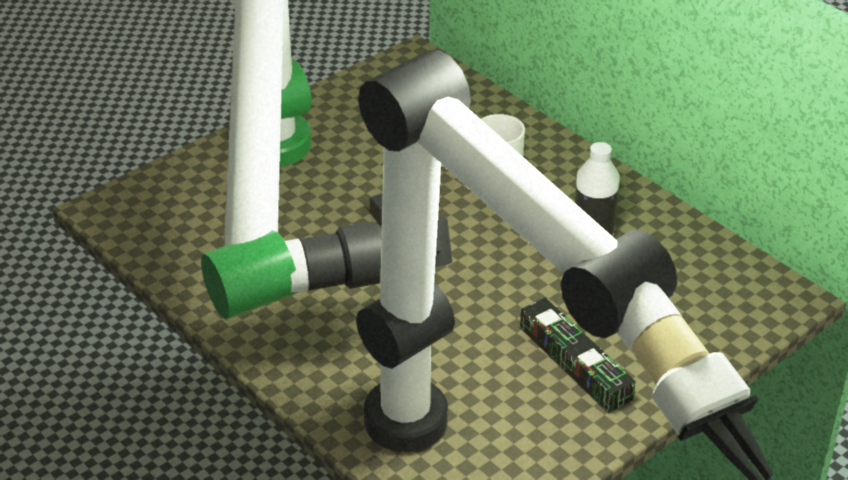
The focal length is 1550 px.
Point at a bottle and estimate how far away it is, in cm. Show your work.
Pixel: (598, 187)
Edges: (576, 186), (617, 190)
Span in pixels = √((617 - 576)² + (190 - 186)²) = 41 px
Actual span ≈ 6.1 cm
Distance from the camera = focal length × actual span / span in pixels = 1550 × 6.1 / 41 = 230.6 cm
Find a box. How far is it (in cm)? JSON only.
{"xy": [577, 355], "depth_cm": 210.4}
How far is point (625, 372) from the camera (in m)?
2.08
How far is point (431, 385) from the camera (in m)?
2.06
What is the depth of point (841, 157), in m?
2.18
